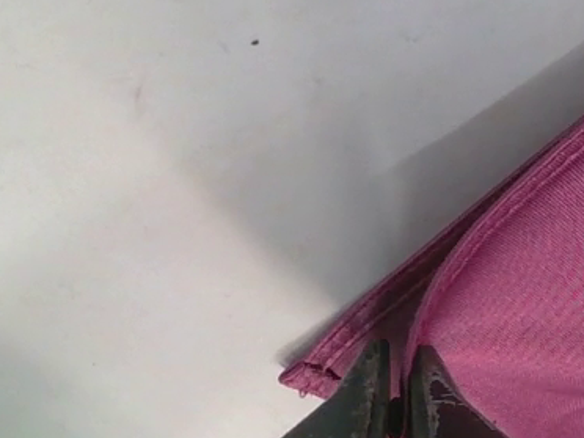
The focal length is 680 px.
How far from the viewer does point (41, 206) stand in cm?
12.5

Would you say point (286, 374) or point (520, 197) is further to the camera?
point (286, 374)

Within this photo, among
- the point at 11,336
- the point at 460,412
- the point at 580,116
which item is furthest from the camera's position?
the point at 11,336

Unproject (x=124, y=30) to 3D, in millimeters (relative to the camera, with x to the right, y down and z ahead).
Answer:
(-24, -27, 107)

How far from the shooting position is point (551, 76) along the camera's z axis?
11.3cm

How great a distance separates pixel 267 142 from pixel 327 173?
0.040ft

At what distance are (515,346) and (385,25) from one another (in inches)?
3.15

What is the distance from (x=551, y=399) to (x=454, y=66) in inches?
3.78

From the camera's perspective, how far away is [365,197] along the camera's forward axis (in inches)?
4.99

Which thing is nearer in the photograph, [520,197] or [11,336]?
[520,197]

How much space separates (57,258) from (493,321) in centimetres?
8.9

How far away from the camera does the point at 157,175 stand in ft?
0.40

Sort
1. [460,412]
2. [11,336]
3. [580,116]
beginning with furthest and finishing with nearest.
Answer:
[11,336] → [580,116] → [460,412]

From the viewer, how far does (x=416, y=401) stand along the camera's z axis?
0.10 metres

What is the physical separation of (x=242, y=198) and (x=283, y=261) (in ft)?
0.06

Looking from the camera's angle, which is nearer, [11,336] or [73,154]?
[73,154]

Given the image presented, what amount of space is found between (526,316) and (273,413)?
65 mm

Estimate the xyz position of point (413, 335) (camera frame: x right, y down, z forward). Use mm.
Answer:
(26, 25, 140)

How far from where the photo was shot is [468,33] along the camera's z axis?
0.11 meters

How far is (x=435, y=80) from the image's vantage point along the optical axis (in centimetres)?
11.3

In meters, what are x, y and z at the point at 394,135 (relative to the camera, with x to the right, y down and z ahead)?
(0.018, -0.015, 0.119)

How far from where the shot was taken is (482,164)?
124 mm

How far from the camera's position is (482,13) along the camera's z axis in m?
0.11
